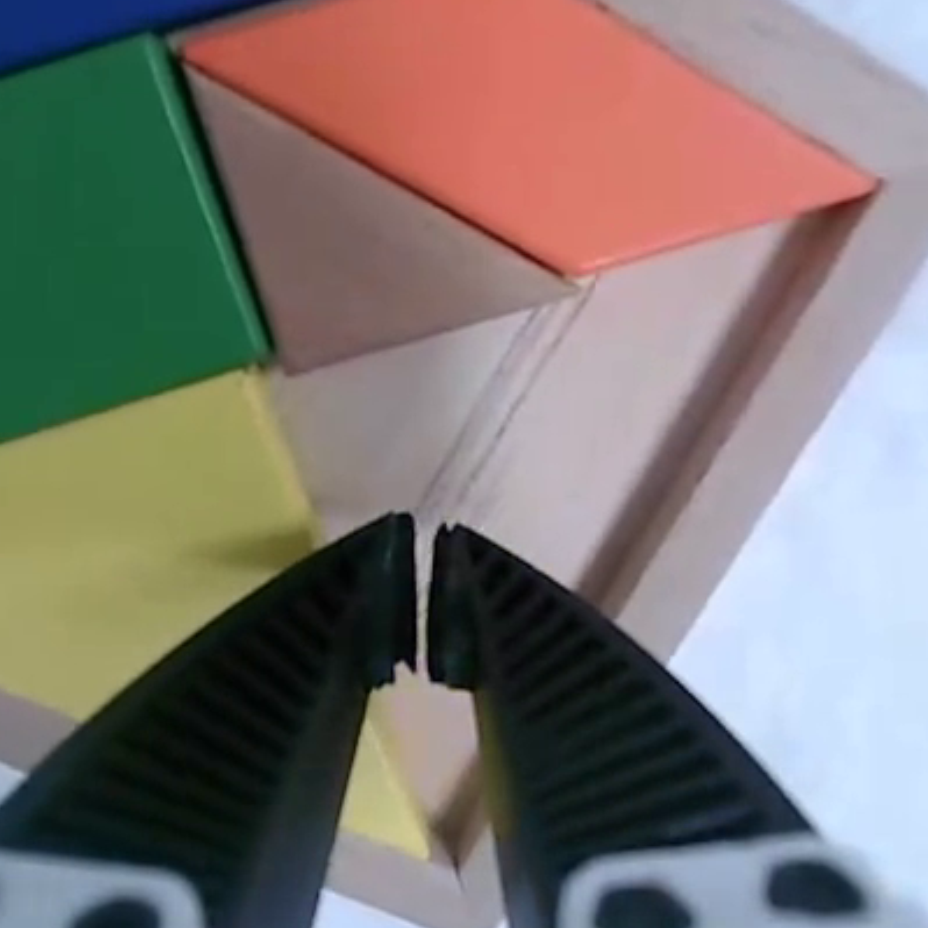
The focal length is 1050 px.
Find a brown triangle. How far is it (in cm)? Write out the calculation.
Position in the image: (361, 268)
Endpoints: (282, 357), (383, 177)
Span in pixels = √((383 − 282)² + (357 − 177)²) = 206 px
Actual span ≈ 2.3 cm
Depth = focal length × actual span / span in pixels = 1050 × 2.3 / 206 = 11.7 cm
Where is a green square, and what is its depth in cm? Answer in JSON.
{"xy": [40, 205], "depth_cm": 11.3}
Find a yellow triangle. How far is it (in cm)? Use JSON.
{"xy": [45, 561], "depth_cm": 12.6}
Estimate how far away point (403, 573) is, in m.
0.12
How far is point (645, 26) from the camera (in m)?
0.11
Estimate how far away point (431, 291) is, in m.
0.12
